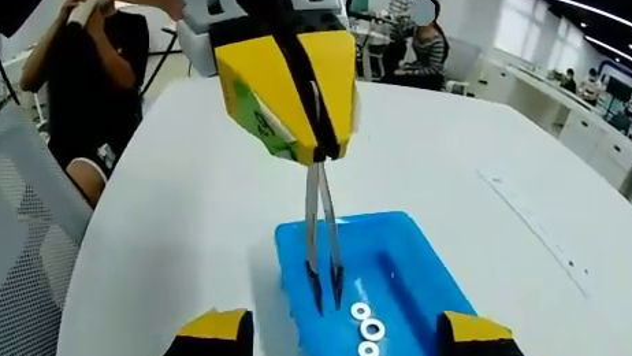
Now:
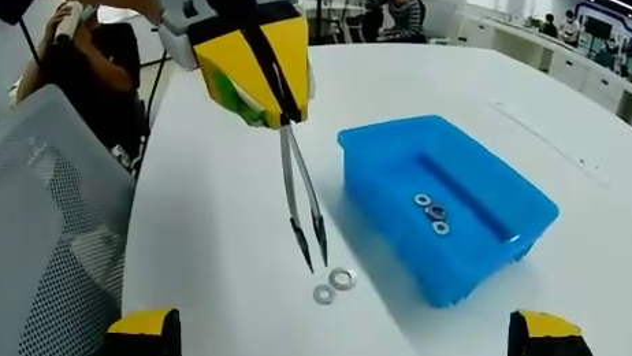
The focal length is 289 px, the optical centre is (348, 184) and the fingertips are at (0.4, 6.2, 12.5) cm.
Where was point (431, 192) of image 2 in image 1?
[374, 303]
